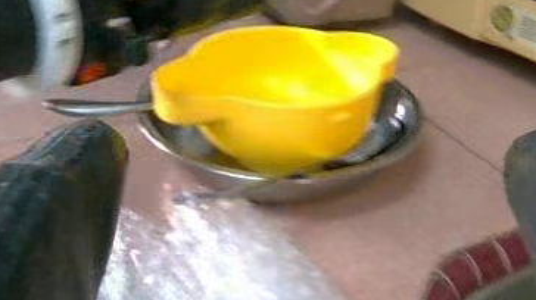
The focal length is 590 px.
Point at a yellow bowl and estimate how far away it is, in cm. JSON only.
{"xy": [292, 118], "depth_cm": 28.1}
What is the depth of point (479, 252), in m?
0.28
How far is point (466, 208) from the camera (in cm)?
31.1
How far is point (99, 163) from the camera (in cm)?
8.5
